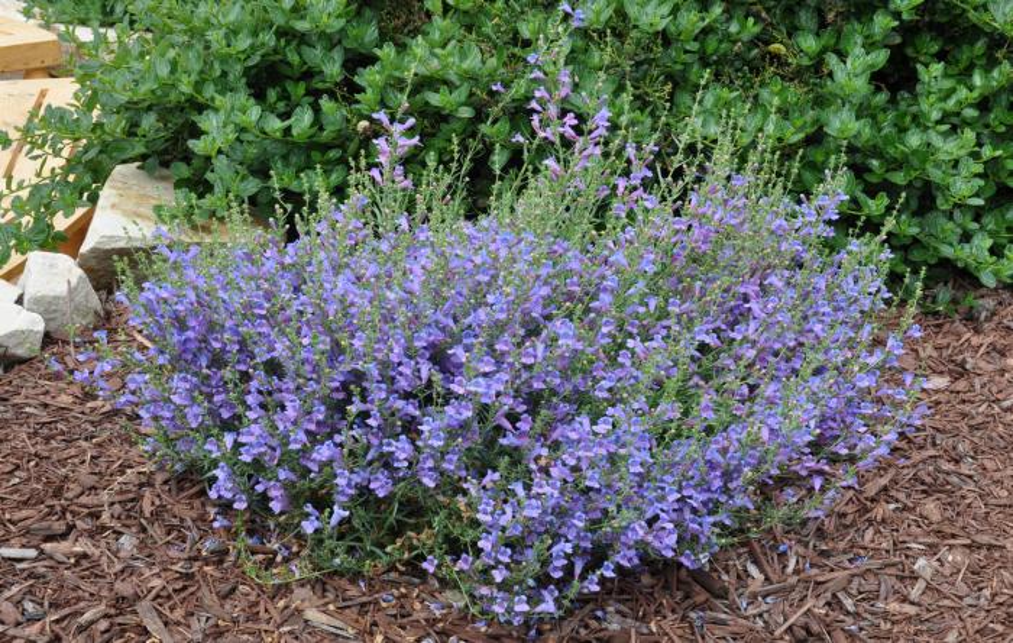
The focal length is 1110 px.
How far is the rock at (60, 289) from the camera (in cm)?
379.1
